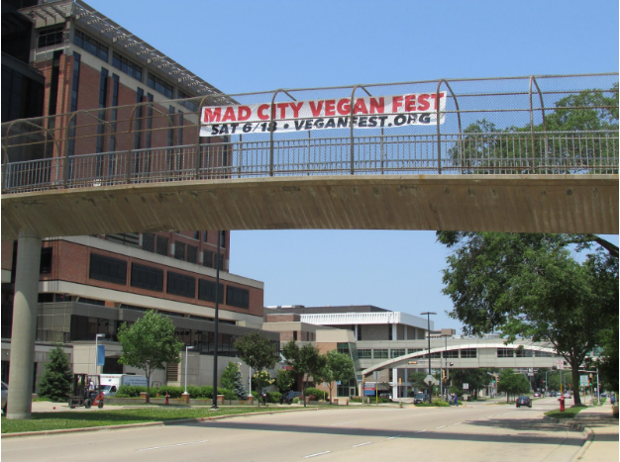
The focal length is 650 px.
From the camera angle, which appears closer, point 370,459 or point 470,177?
point 370,459

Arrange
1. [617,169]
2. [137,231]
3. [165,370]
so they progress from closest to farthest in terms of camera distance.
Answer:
[617,169] < [137,231] < [165,370]

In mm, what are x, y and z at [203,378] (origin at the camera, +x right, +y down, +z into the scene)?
(-10301, 14277, 63094)

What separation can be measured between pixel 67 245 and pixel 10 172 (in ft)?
115

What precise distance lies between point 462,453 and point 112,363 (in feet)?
150

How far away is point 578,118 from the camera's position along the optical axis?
77.6 ft

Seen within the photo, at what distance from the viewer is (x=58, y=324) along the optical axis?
55.3 m

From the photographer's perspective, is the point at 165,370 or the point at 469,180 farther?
the point at 165,370

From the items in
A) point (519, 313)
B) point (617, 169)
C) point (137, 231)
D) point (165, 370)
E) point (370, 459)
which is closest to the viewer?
point (370, 459)

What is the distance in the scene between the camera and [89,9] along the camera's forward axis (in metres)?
64.9

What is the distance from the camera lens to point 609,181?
55.0ft

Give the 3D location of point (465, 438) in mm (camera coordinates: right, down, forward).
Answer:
(5031, 6707, 21031)

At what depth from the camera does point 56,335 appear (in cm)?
5512

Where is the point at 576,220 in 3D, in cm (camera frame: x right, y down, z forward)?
(735, -30, 1797)

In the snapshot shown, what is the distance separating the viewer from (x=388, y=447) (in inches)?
685

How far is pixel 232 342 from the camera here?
7631 centimetres

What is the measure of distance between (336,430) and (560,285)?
9.99 meters

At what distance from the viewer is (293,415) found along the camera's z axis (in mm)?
35406

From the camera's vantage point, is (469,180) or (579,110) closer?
(469,180)

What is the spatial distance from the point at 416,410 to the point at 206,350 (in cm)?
2545

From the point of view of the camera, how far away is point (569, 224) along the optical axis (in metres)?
18.1

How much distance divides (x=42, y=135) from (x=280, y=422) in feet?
49.9

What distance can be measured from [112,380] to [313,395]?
88.9 ft
